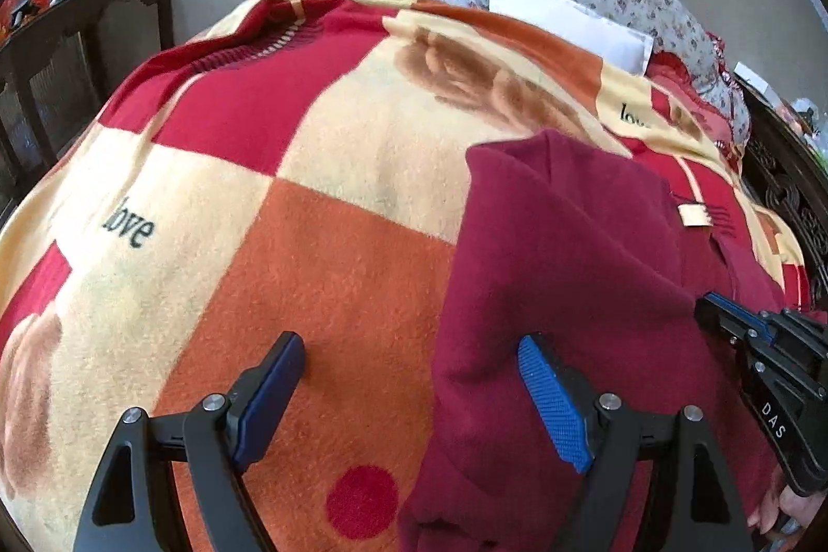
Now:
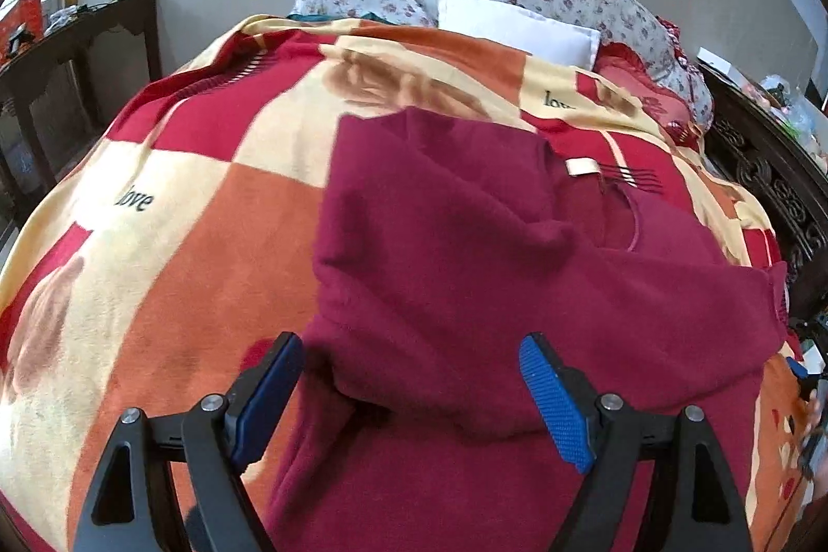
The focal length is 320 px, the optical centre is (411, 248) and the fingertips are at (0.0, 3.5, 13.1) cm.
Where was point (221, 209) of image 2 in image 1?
[265, 256]
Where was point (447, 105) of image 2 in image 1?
[553, 119]
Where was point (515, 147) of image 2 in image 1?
[650, 192]
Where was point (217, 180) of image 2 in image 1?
[254, 205]
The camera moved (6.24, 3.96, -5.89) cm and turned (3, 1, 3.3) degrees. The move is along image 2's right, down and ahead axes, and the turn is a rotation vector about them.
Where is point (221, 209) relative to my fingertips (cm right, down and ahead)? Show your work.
Same point in image 1: (265, 256)
Lens distortion: too large to triangulate
Depth by eye ~ 18.5 cm
Right of the camera ~ -12.6 cm
Down from the camera ~ -2.6 cm
Offset = (right, down, depth) - fingertips = (-12.6, -2.6, 18.5) - (0.0, 3.5, 13.1) = (-12.6, -6.1, 5.4) cm
Between the fingers? no
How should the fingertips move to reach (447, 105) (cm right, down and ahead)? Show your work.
Same point in image 1: (553, 119)
Lens distortion: too large to triangulate
Depth by eye ~ 27.1 cm
Right of the camera ~ 3.3 cm
Down from the camera ~ -13.0 cm
Offset = (right, down, depth) - fingertips = (3.3, -13.0, 27.1) - (0.0, 3.5, 13.1) = (3.3, -16.5, 14.0) cm
Between the fingers? no
